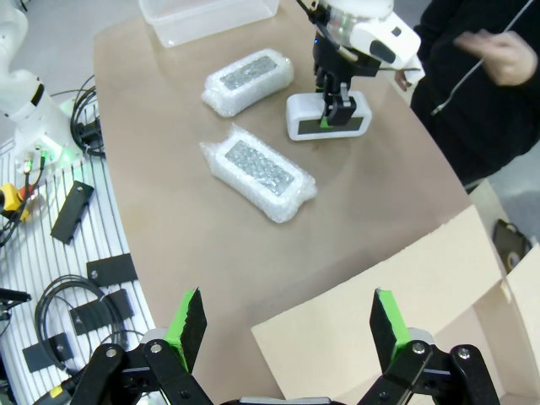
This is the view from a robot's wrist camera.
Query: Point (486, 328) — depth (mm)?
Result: It's about 407mm away.
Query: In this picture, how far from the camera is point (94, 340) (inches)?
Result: Roughly 20.7in from the viewpoint.
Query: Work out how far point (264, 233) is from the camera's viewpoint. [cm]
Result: Roughly 47.3cm from the viewpoint.
